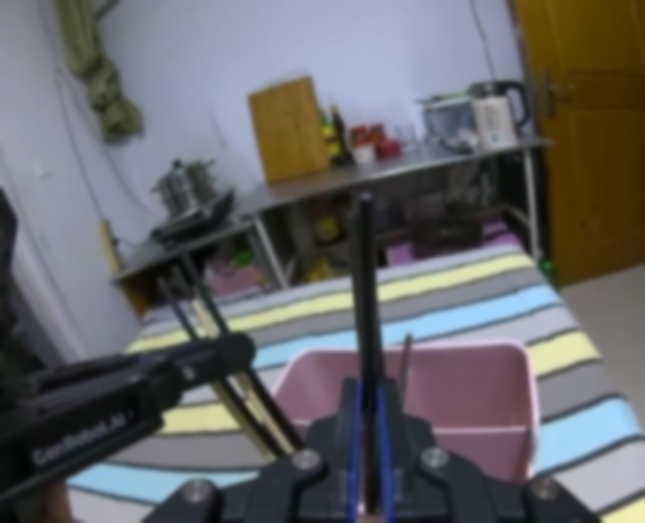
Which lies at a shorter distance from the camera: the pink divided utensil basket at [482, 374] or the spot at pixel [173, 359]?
That would be the spot at pixel [173, 359].
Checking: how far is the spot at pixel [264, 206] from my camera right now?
4.1 ft from the camera.
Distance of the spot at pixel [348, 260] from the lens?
The depth is 5.5 ft.
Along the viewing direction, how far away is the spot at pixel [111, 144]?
That's 4.9 ft.
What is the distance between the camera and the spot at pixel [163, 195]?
The depth is 4.5 ft.
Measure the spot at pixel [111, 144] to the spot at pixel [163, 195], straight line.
Estimated: 1.8 ft.
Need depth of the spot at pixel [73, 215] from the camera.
4.0 ft, roughly.
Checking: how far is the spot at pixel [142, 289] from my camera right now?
4.9 ft from the camera.
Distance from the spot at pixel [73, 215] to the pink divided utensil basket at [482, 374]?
It comes to 5.1 ft.
